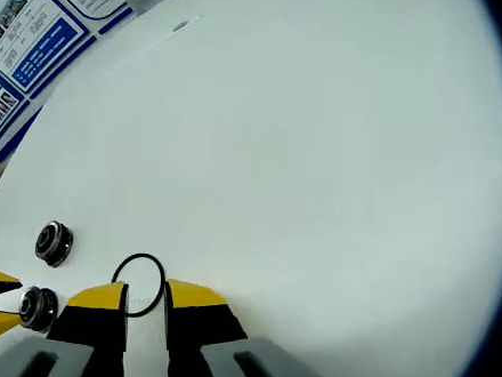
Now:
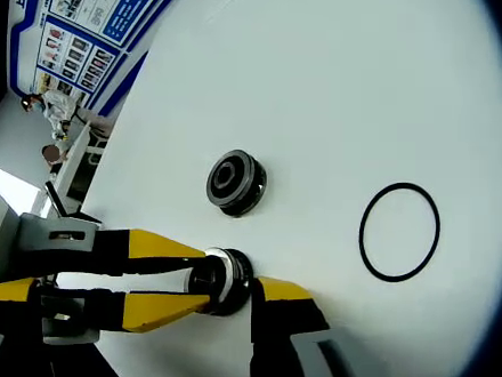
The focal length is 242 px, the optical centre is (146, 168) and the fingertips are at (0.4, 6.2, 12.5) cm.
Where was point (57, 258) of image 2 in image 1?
out of view
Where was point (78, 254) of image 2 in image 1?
out of view
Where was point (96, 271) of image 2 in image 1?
out of view
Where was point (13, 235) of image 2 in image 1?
out of view
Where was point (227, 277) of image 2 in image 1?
[38, 306]
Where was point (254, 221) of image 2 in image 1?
[62, 270]
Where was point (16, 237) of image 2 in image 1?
out of view
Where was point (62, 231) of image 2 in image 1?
out of view
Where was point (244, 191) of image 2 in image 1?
[53, 249]
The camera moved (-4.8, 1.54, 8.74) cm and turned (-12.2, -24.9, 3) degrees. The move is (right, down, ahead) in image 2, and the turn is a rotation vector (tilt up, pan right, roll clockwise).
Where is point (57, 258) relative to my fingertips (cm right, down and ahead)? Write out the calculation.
Match in image 1: out of view, so can't triangulate
Depth ≈ 14.0 cm
Right of the camera ≈ -5.7 cm
Down from the camera ≈ 5.8 cm
From the fingertips = (right, down, depth) − fingertips = (-5.7, 5.8, 14.0) − (0.4, 6.2, 12.5) = (-6.1, -0.4, 1.5) cm
Between the fingers? no
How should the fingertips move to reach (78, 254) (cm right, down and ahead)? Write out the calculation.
Match in image 1: out of view, so can't triangulate
Depth ≈ 13.9 cm
Right of the camera ≈ -4.2 cm
Down from the camera ≈ 5.3 cm
From the fingertips = (right, down, depth) − fingertips = (-4.2, 5.3, 13.9) − (0.4, 6.2, 12.5) = (-4.6, -0.9, 1.4) cm
Between the fingers? maybe
